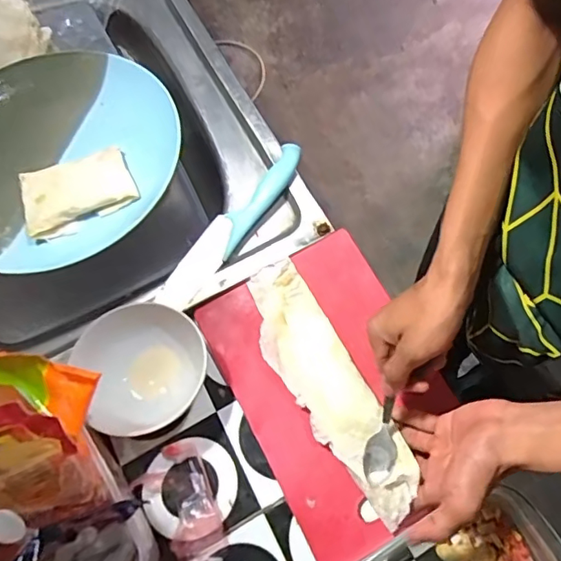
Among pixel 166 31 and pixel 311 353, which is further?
pixel 166 31

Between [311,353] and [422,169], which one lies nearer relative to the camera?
[311,353]

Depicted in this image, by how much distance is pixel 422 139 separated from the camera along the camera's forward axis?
147.8cm

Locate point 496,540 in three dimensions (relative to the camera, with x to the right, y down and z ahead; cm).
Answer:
(18.6, 22.1, 43.2)

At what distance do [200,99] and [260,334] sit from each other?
308 millimetres

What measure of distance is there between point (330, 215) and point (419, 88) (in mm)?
547

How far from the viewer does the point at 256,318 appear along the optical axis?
1.731ft

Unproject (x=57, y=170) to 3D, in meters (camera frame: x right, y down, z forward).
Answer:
(-0.220, -0.112, 0.536)

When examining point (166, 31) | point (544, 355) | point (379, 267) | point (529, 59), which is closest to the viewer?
point (529, 59)

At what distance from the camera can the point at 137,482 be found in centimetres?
49.0

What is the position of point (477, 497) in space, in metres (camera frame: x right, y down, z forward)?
(0.145, 0.158, 0.369)

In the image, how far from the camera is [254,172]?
601 mm

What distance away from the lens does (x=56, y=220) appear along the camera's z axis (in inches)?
20.78

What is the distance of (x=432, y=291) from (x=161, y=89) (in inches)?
14.38

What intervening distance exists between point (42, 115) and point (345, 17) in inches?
54.03

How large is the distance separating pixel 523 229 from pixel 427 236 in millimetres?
1034

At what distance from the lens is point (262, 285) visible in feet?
1.756

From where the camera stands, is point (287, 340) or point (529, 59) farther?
point (287, 340)

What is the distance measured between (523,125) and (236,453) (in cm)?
38.9

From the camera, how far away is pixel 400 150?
147.4cm

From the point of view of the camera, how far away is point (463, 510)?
37.0 cm

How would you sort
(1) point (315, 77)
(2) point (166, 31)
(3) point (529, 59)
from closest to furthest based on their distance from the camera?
(3) point (529, 59) → (2) point (166, 31) → (1) point (315, 77)

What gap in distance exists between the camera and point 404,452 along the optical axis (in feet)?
1.482
